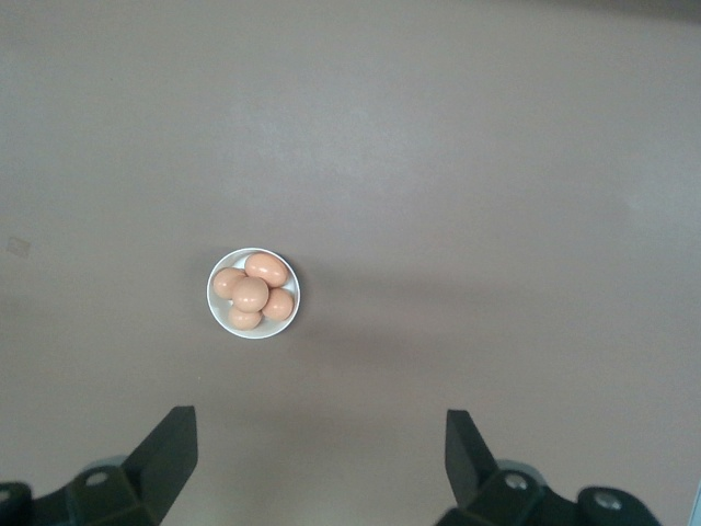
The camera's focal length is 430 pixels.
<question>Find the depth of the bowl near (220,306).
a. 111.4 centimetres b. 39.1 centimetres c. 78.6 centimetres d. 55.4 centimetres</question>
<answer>d</answer>
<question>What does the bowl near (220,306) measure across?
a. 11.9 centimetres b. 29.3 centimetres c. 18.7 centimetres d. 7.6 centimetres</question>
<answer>a</answer>
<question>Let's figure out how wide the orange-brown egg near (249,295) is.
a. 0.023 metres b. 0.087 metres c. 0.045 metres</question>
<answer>c</answer>
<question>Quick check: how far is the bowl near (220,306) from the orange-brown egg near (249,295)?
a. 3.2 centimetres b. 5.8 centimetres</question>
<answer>b</answer>
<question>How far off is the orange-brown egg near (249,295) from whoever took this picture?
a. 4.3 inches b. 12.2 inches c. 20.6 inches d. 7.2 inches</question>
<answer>c</answer>
